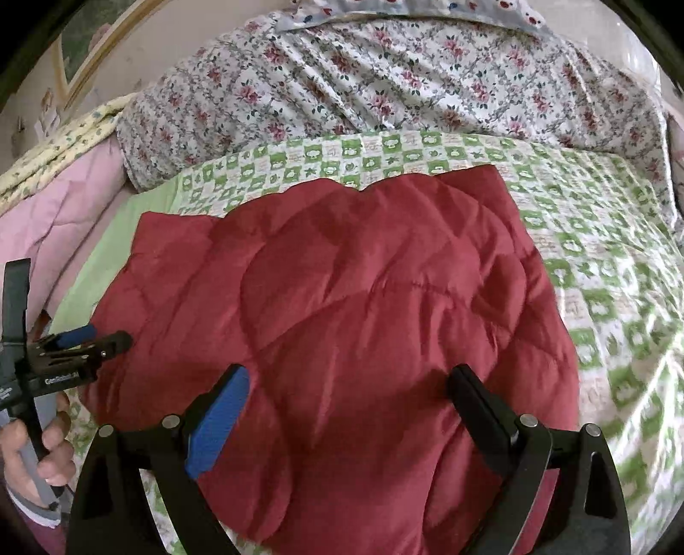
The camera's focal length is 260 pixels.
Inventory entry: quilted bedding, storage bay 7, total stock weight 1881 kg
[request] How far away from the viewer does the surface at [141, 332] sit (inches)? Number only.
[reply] 6.9
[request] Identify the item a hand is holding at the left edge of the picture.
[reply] It is a black hand-held gripper device with a blue pad on its jaw.
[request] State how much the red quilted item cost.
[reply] The photo doesn't show what the red quilted item cost, so I can't tell.
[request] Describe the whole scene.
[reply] A puffy dark red quilted item lies on a green and white patterned cloth, with floral bedding bunched up behind it. Black gripper jaws reach in from the bottom of the view, and a hand holds a similar gripper at the left. Pink and yellow fabrics are piled on the left, and part of a framed picture shows on the wall at the upper left.
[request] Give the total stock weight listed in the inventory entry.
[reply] 1881 kg
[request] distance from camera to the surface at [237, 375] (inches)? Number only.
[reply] 3.9
